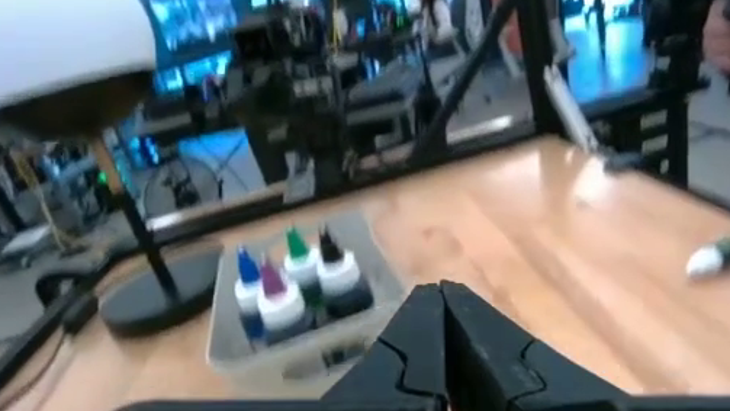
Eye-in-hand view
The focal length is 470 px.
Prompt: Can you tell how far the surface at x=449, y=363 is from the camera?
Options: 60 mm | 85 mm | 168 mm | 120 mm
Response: 85 mm

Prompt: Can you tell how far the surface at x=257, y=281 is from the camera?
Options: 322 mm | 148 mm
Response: 322 mm

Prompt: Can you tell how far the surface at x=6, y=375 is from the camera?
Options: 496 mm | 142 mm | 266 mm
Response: 496 mm

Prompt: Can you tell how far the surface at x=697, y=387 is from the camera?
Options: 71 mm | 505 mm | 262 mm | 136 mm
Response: 262 mm

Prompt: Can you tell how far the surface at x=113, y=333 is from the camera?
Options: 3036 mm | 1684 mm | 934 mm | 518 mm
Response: 518 mm

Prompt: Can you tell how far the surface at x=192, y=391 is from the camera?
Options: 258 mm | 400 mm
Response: 400 mm

